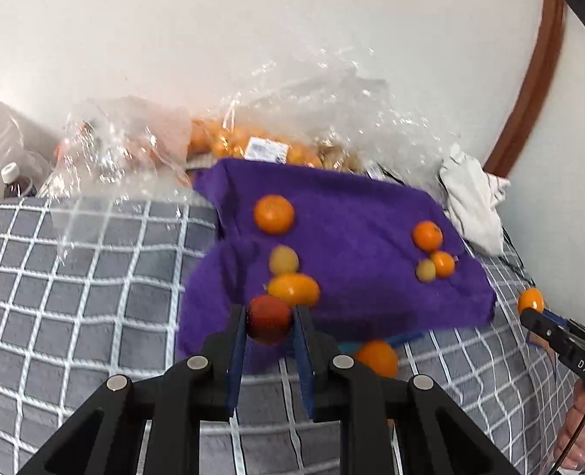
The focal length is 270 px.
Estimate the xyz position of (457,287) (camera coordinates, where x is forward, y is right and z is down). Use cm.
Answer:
(29.4, 21.6, 6.3)

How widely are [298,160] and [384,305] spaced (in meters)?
0.24

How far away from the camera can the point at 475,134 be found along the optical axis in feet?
1.74

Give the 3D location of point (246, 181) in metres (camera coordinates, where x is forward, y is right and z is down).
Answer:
(0.307, -0.054, -0.067)

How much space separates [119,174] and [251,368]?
240 millimetres

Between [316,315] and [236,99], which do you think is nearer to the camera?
[316,315]

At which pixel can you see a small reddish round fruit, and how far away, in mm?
[268, 318], 111 mm

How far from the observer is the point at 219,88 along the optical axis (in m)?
0.37

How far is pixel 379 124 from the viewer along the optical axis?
42.1 cm

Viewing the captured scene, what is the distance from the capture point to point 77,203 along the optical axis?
0.697 ft

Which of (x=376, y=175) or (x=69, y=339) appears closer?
(x=69, y=339)

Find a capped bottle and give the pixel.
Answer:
(11, 180)

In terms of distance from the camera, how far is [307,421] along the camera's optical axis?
0.516 ft

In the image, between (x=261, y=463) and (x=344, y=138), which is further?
(x=344, y=138)

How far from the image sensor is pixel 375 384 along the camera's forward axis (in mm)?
66

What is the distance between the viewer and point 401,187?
38.1cm

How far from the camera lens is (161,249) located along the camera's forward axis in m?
0.22

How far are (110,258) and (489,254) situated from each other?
0.55m

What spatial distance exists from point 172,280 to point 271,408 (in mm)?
131
